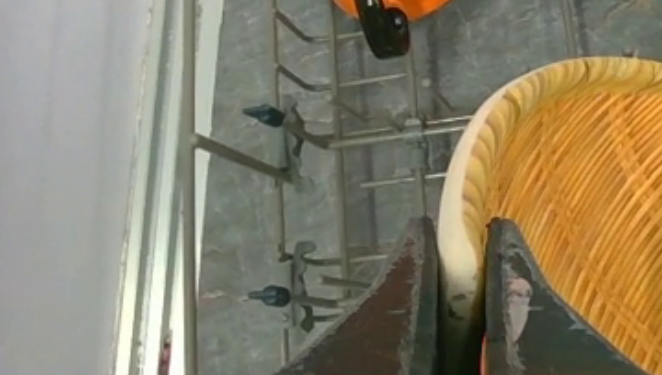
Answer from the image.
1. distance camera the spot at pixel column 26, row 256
Estimated at 48.9 cm.
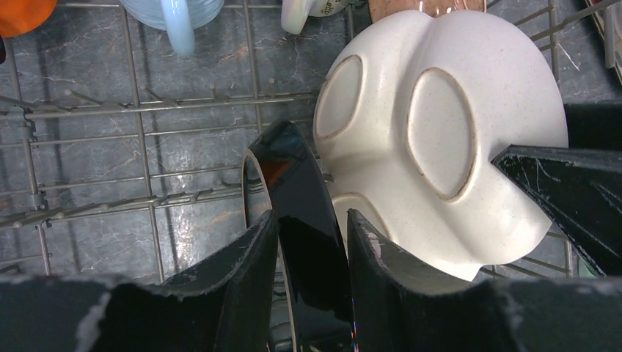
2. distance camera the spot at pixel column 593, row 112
Estimated at 15.8 cm.
